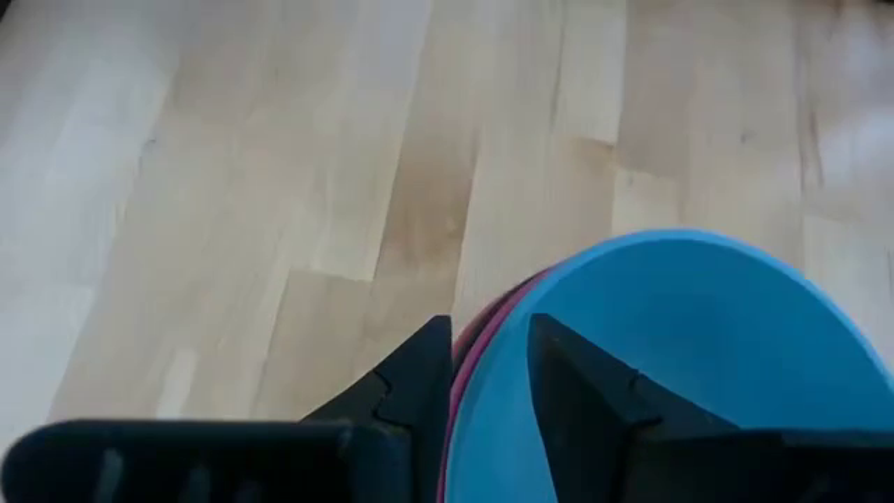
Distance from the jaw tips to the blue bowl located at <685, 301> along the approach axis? About 54 mm, forward only.
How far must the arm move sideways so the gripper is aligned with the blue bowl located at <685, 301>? Maybe 76 mm to the right.
